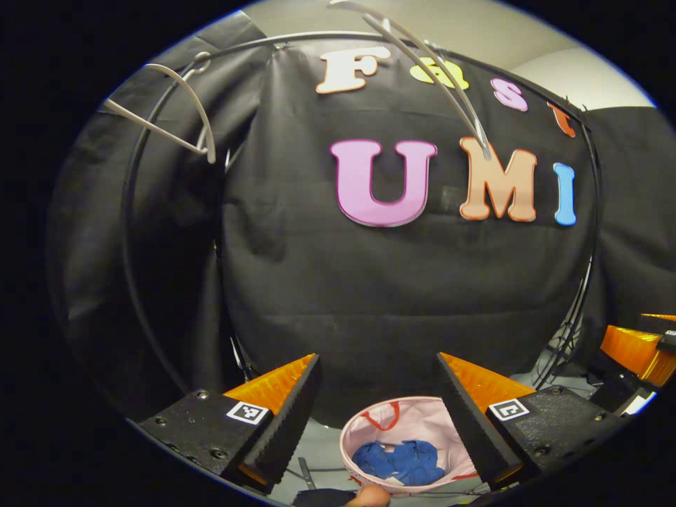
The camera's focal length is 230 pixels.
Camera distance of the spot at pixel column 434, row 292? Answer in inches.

24.1 inches.

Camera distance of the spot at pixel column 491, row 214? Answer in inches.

21.9 inches.

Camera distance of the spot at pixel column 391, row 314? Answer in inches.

24.9 inches.

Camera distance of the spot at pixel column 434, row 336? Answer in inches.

24.7 inches.

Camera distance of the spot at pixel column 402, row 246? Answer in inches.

24.2 inches.

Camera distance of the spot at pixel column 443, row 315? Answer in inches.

24.3 inches.

